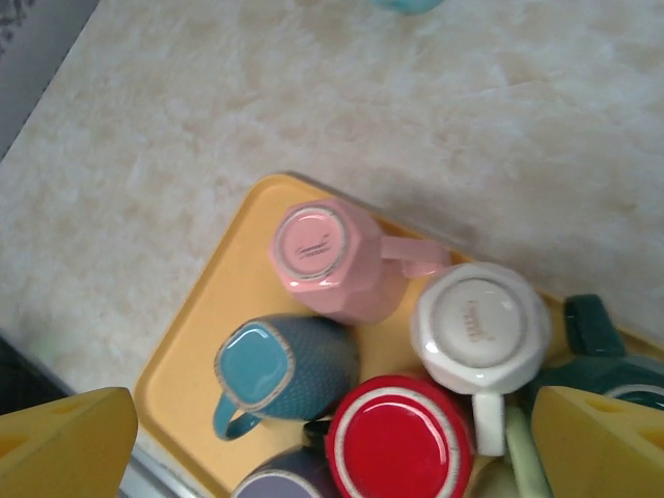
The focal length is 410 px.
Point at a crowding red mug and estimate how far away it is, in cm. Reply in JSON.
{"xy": [397, 440], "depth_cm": 22.9}
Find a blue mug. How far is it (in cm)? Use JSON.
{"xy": [298, 472], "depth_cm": 24.2}
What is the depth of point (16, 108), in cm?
60.7
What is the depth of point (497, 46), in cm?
37.1
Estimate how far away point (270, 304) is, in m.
0.369
